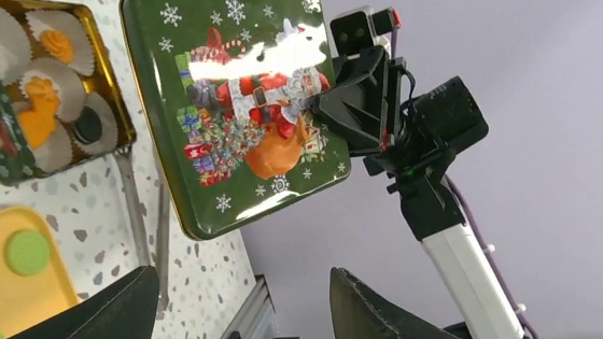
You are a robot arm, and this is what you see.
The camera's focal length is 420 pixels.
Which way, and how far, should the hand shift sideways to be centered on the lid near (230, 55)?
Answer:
Left 14 mm
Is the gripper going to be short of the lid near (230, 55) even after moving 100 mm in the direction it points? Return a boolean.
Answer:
True
